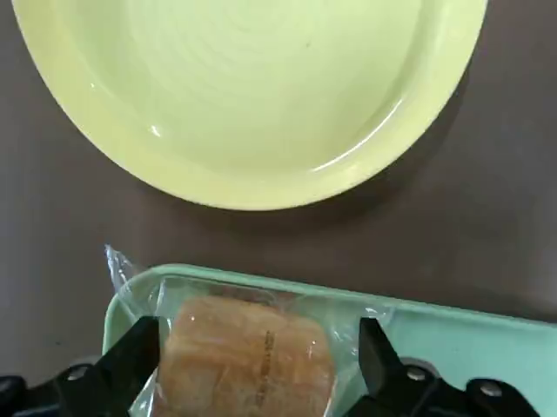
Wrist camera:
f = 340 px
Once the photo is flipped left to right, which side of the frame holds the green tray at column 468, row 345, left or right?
Left.
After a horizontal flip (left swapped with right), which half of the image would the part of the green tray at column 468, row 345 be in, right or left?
Left.
